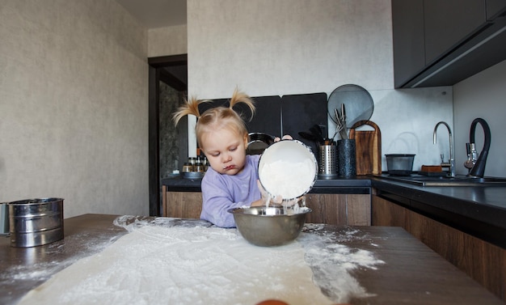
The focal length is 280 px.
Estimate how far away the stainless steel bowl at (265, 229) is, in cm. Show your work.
Endpoints: (229, 211), (311, 211)
Actual span ≈ 17.6 cm
Apparent span = 311 - 229 = 82 px
Distance from the camera = focal length * actual span / apparent span = 280 * 17.6 / 82 = 60.1 cm
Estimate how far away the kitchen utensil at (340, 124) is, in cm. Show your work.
Endpoints: (342, 105), (342, 138)
Actual span ≈ 22.8 cm
Apparent span = 138 - 105 = 33 px
Distance from the camera = focal length * actual span / apparent span = 280 * 22.8 / 33 = 193.5 cm
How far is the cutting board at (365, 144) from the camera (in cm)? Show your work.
Endpoints: (365, 120), (366, 174)
Actual span ≈ 36.2 cm
Apparent span = sqrt((366 - 365)^2 + (174 - 120)^2) = 54 px
Distance from the camera = focal length * actual span / apparent span = 280 * 36.2 / 54 = 187.7 cm
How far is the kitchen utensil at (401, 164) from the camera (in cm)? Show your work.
Endpoints: (384, 155), (415, 155)
Actual span ≈ 18.4 cm
Apparent span = 415 - 384 = 31 px
Distance from the camera = focal length * actual span / apparent span = 280 * 18.4 / 31 = 166.2 cm
